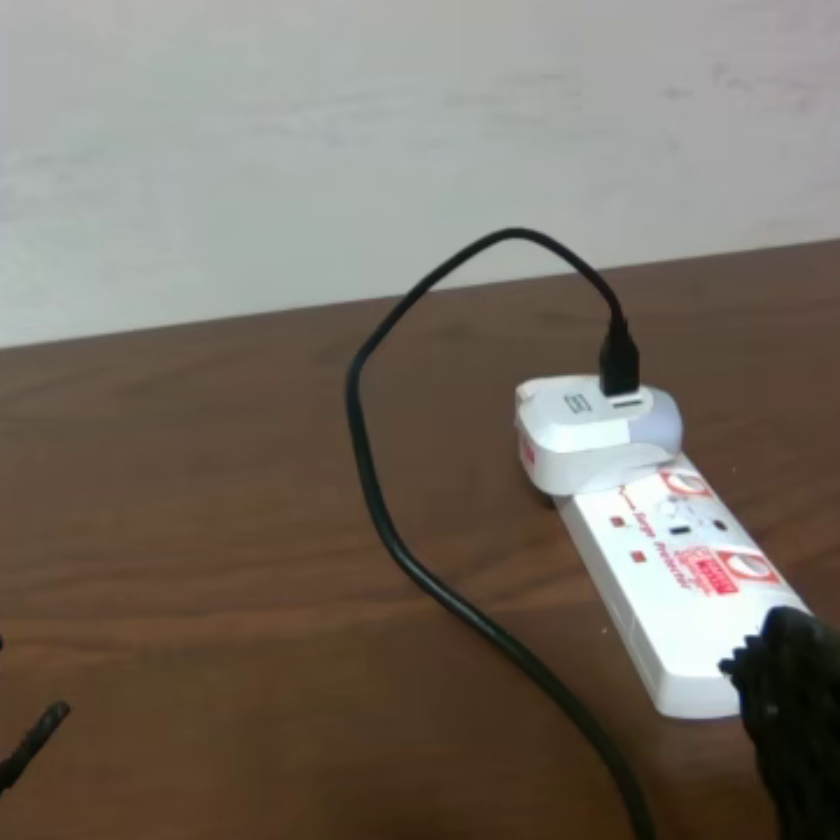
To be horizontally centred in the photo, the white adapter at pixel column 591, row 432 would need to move left.
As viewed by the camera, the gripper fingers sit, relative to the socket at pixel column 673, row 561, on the left.
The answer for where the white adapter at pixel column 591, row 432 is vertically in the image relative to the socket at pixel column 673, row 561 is up.
